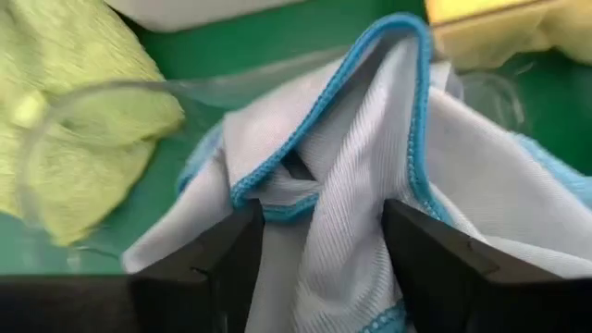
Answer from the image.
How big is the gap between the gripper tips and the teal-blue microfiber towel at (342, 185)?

2.1 centimeters

